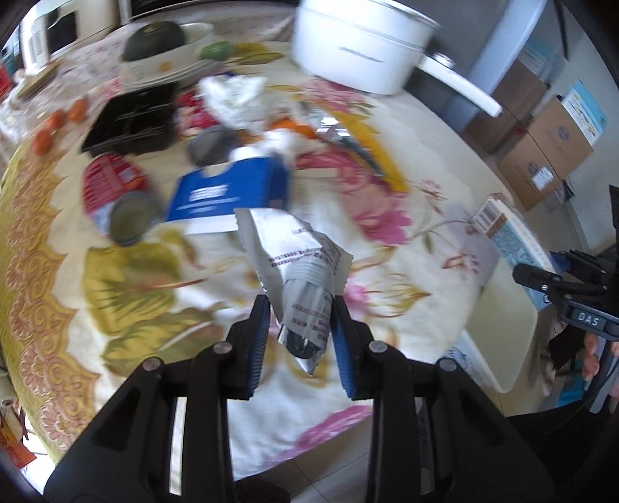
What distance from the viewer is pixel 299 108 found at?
8.01 inches

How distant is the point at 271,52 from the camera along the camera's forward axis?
35.2 centimetres

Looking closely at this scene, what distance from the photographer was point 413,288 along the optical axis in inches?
7.56

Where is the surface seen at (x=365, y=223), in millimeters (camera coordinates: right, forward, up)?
(60, 212, 19)

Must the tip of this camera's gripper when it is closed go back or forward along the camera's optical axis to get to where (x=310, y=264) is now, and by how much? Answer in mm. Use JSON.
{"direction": "back", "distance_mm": 25}

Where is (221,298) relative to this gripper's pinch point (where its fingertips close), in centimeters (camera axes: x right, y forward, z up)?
(-5.7, 3.7, -0.5)

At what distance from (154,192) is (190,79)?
186 mm

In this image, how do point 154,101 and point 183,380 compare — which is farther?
point 154,101

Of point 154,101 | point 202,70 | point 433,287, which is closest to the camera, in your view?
point 433,287

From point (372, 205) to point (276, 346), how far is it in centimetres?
15.5

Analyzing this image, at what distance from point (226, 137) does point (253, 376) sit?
197mm

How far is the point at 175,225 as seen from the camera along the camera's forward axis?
18.4 cm

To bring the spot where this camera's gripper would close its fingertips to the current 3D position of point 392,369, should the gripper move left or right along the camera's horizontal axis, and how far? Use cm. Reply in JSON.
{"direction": "right", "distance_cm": 3.0}

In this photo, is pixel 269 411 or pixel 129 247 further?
pixel 129 247

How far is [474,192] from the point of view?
277mm

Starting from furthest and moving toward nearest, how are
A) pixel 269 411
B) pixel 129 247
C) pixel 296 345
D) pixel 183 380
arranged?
1. pixel 129 247
2. pixel 269 411
3. pixel 296 345
4. pixel 183 380

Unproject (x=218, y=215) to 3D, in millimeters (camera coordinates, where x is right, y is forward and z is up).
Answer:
(-55, 154, 19)

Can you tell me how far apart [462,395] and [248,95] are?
215 millimetres

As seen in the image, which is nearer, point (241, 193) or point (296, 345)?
point (296, 345)

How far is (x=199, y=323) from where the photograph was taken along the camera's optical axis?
0.512ft

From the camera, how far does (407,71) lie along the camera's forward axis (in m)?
0.288

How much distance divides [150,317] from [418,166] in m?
0.330

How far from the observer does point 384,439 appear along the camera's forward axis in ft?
0.129

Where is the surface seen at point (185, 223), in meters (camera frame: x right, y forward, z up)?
(-0.088, 0.169, 0.016)

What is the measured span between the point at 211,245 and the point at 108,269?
98 mm

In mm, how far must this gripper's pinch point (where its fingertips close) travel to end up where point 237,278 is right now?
66

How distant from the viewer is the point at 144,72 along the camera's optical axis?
0.200 metres
